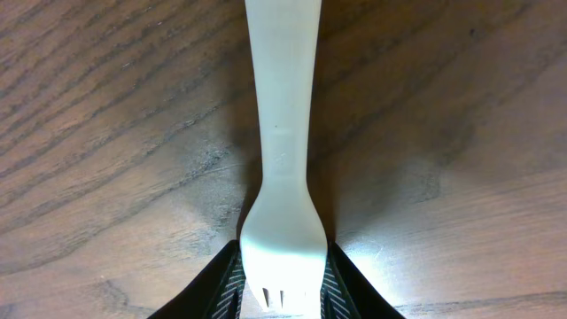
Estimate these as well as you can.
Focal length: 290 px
| distance from fingertips to the white plastic fork | 14 mm |
| in-plane offset from the gripper axis to the white utensil handle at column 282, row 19 | 0 mm to the right and 73 mm up |
| depth reading for the white utensil handle | 65 mm |
